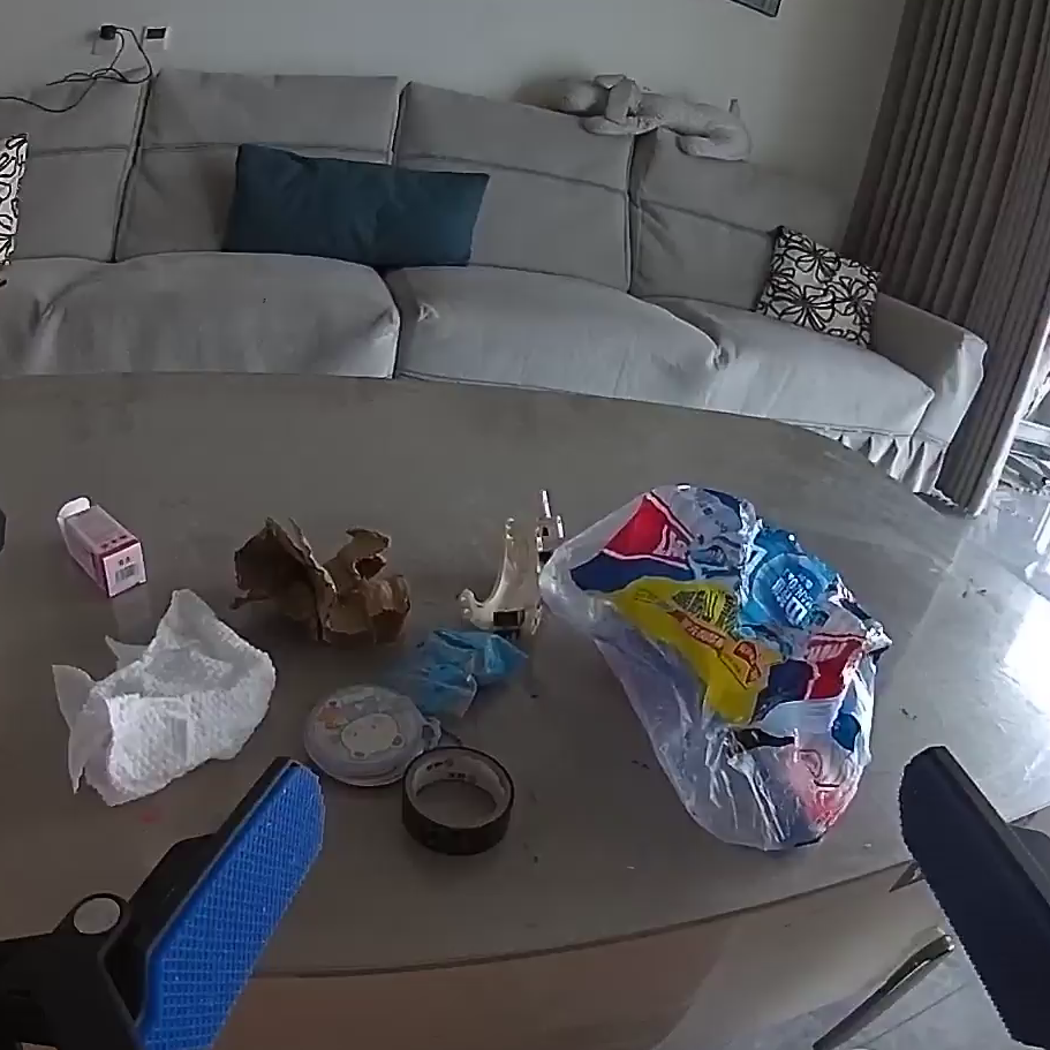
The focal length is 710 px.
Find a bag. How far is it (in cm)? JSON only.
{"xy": [738, 644], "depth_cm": 30.1}
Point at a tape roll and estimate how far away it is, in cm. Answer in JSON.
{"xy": [450, 764], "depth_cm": 30.2}
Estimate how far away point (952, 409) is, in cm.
196.0
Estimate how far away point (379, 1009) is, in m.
0.232
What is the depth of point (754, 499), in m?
0.689
